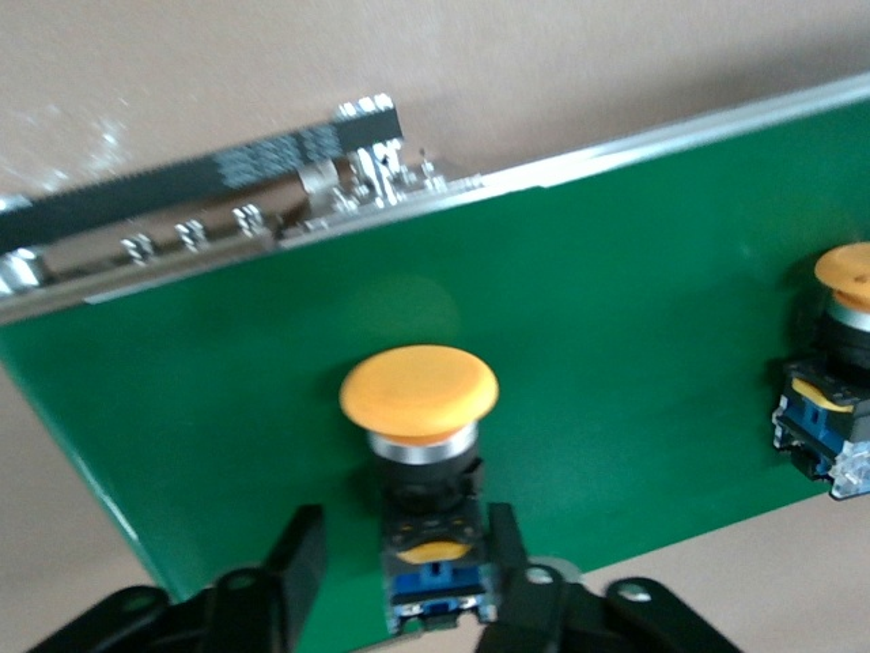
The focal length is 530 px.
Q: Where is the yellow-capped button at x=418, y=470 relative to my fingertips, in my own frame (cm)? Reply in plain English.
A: Travel 0.5 cm right, 2.8 cm up and 2.4 cm back.
